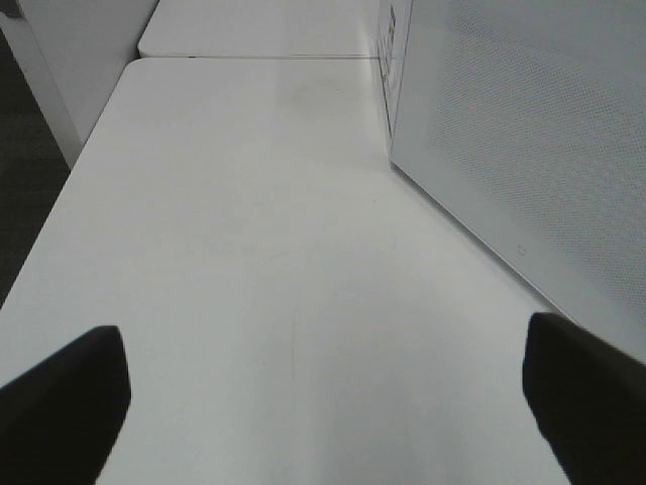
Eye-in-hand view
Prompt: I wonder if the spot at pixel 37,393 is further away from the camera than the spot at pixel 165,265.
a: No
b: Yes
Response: a

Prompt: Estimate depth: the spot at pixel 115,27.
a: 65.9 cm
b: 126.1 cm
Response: a

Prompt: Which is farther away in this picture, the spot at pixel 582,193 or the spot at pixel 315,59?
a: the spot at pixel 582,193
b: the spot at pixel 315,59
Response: b

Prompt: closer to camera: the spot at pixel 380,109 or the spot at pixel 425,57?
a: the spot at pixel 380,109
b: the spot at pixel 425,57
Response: b

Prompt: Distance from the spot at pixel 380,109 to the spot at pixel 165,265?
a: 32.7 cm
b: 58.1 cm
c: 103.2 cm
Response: a

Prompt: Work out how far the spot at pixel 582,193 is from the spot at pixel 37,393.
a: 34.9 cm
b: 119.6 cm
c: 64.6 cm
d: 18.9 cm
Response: a

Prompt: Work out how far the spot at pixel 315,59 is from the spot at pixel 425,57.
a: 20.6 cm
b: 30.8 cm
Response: b

